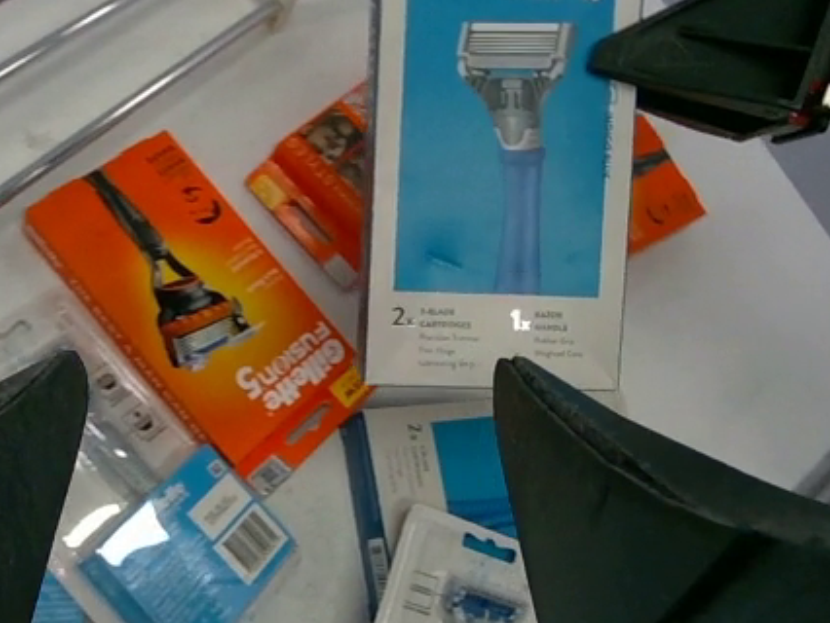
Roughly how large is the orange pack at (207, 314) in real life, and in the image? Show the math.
True size ~ 19.3 cm
Opposite edges: (89, 176), (318, 444)
Apparent size = sqrt((318 - 89)**2 + (444 - 176)**2) = 353 px
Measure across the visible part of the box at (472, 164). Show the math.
True size ~ 11.2 cm
Opposite edges: (370, 159), (631, 173)
Apparent size = sqrt((631 - 370)**2 + (173 - 159)**2) = 261 px
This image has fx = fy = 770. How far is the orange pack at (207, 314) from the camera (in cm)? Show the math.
Depth = focal length * true size / apparent size = 770 * 19.3 / 353 = 42.1 cm
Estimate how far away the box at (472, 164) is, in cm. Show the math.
Depth = focal length * true size / apparent size = 770 * 11.2 / 261 = 33.0 cm
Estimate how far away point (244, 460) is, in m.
0.40
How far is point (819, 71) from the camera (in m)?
0.29
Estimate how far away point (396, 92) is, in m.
0.32
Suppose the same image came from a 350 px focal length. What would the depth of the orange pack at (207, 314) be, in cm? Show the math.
Depth = focal length * true size / apparent size = 350 * 19.3 / 353 = 19.1 cm
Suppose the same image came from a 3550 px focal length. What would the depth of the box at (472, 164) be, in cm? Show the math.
Depth = focal length * true size / apparent size = 3550 * 11.2 / 261 = 152.3 cm
